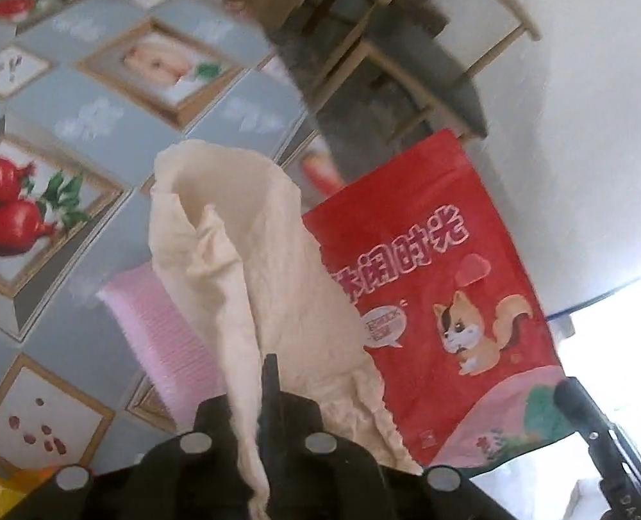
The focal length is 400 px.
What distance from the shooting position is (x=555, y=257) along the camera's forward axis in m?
1.316

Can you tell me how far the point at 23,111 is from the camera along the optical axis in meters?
0.227

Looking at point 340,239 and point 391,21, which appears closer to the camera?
point 340,239

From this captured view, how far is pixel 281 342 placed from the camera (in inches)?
4.93

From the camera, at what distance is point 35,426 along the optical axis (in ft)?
0.533

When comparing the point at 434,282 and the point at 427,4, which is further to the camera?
the point at 427,4

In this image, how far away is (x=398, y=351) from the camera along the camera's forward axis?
0.813 ft

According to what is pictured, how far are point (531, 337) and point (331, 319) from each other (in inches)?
5.84

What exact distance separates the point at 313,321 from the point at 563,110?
4.990ft

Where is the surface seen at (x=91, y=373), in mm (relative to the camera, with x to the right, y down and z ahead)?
(-132, 67, 195)

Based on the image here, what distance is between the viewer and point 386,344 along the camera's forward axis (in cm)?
25.0

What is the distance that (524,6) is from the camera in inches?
47.17

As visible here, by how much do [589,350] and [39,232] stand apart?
2517 millimetres

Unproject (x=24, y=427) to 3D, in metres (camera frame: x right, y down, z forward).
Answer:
(-0.161, 0.095, 0.159)

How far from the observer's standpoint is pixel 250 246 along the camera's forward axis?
0.124 metres

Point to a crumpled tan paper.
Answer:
(250, 260)

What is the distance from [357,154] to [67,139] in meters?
1.087

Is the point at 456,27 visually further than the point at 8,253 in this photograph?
Yes
